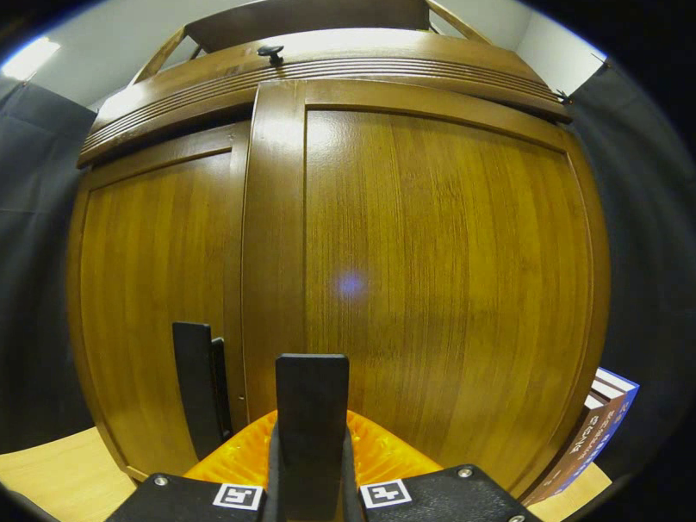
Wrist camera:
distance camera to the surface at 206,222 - 208 mm
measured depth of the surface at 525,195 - 191 mm
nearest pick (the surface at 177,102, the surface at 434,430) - the surface at 434,430
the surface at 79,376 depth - 198 mm
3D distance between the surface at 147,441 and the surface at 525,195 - 497 mm
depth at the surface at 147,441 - 198 mm
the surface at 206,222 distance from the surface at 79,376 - 308 mm
